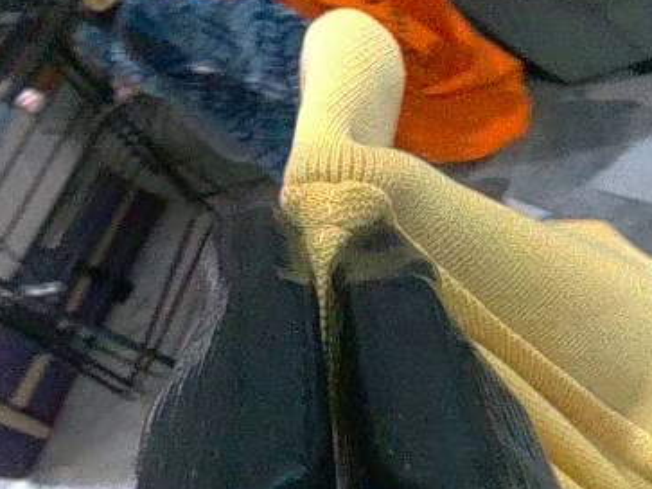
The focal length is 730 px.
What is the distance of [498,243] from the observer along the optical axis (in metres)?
0.110

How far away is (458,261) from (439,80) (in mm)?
941

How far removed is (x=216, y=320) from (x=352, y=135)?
0.043 meters

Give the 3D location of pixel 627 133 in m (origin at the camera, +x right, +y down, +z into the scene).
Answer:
(0.468, -0.174, 1.171)

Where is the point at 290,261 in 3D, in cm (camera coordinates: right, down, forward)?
(-0.4, 0.2, 7.8)

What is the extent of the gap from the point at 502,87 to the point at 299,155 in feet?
3.257

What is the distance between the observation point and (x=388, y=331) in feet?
0.228

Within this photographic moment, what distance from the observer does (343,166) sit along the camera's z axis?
0.099 meters

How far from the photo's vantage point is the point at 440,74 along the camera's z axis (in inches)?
39.40

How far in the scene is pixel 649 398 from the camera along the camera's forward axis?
0.124m

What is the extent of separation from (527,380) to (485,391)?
2.02 inches

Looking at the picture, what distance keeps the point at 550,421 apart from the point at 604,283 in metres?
0.023

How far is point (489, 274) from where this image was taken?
11.0 centimetres

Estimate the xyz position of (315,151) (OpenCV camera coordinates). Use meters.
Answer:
(-0.002, -0.013, 0.101)

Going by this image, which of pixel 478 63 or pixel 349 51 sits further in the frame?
pixel 478 63

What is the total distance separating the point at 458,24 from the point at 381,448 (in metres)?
0.940

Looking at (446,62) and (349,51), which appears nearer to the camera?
(349,51)

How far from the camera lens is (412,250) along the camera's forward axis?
0.083 meters

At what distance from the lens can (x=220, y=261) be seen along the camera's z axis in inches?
3.17

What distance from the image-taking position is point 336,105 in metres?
0.109
